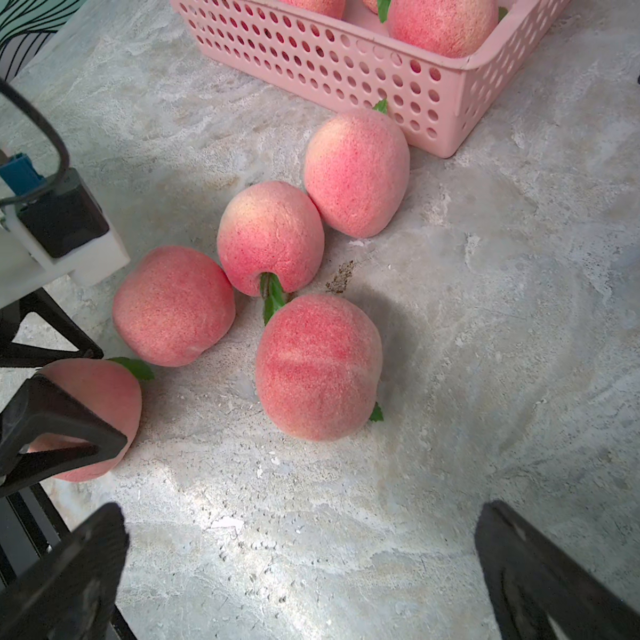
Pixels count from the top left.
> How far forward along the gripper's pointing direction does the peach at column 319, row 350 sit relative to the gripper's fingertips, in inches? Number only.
3.7
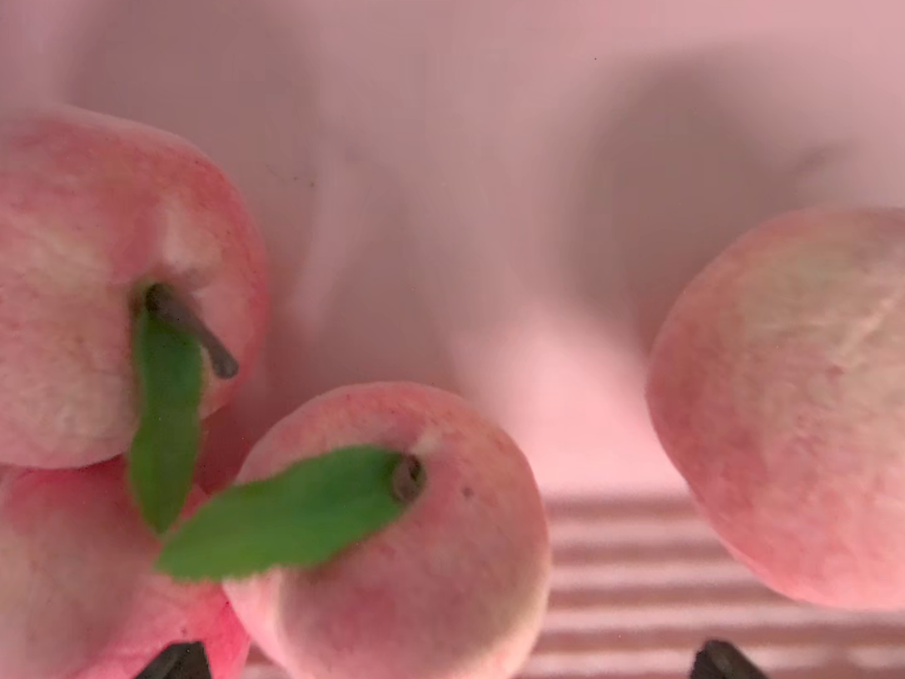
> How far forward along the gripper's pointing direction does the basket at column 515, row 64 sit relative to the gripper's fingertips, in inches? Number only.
4.9
